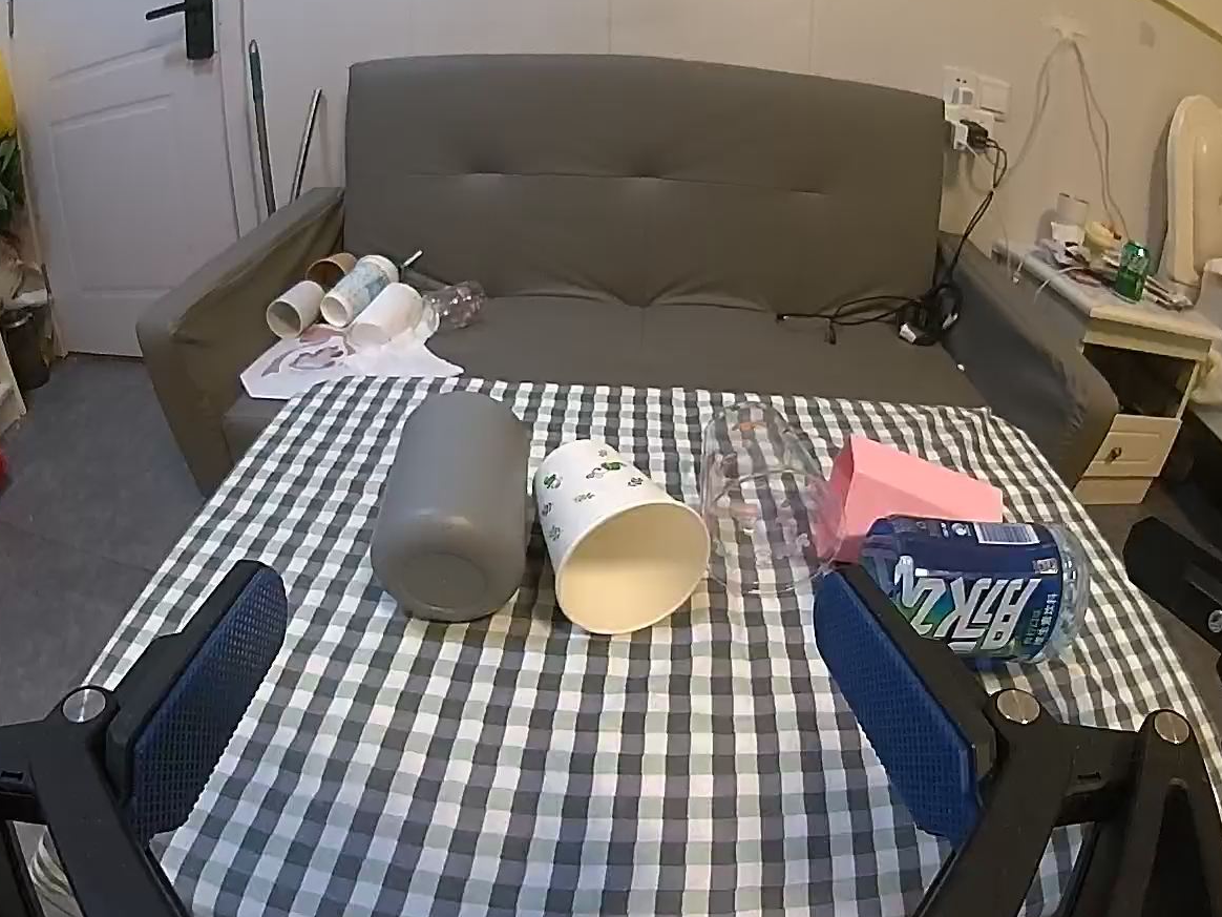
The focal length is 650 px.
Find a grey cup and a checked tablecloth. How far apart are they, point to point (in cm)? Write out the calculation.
Grey cup: pixel (451, 507), depth ≈ 26.8 cm
Checked tablecloth: pixel (529, 770), depth ≈ 22.0 cm
Offset across the image ≈ 10.3 cm
Depth offset = 26.8 - 22.0 = 4.8 cm
Total distance = √(offset across the image² + depth offset²) = √(10.3² + 4.8²) = 11.4 cm
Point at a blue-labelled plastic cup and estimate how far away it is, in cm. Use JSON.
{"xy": [983, 596], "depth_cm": 21.8}
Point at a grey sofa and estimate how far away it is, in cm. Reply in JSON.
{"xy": [636, 213], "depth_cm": 112.5}
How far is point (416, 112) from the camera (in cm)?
112.8
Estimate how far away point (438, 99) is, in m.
1.114
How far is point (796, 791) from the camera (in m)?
0.204
